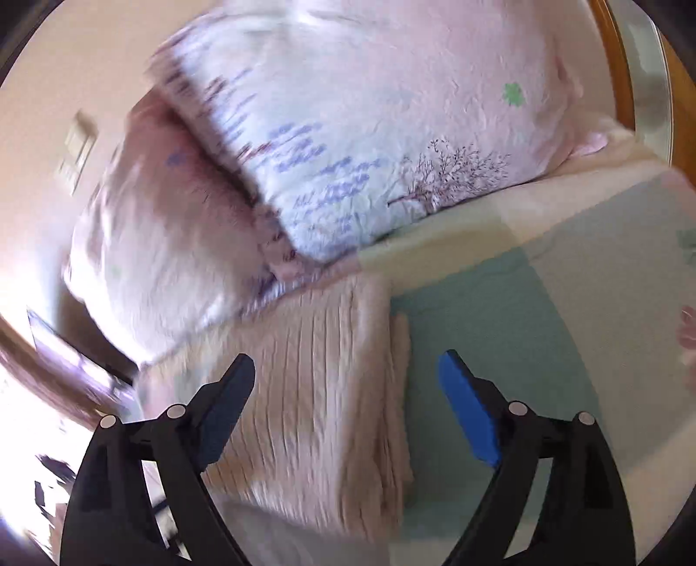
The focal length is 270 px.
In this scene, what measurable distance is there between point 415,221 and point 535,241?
0.428 ft

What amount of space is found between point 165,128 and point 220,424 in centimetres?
31.4

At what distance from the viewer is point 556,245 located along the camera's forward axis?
164 mm

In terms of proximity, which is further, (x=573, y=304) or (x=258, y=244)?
(x=258, y=244)

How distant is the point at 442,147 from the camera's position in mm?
206

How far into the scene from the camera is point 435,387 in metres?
0.170

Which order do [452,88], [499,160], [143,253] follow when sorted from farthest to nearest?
[143,253] → [499,160] → [452,88]

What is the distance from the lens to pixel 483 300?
0.184 meters

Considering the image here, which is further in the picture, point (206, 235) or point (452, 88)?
point (206, 235)

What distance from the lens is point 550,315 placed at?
0.148 meters

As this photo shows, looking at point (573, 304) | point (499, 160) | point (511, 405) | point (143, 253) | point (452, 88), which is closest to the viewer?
point (511, 405)

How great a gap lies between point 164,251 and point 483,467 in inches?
14.60

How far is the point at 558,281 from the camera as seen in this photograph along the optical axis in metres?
0.151

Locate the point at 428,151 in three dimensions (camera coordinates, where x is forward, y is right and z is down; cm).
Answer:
(21.2, 7.5, -11.9)

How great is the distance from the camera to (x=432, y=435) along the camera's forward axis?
151 millimetres

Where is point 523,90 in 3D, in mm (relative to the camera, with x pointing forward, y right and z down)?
(145, 154, -167)

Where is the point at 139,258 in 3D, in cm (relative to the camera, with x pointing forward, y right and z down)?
(26.5, -26.2, -3.3)

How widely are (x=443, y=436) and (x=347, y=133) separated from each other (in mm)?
247

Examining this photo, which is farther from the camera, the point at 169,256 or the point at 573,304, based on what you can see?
the point at 169,256

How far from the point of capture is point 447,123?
0.186m

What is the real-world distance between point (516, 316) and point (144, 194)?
14.73 inches

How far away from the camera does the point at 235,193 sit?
283 mm

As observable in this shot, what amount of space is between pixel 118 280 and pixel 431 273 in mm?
403
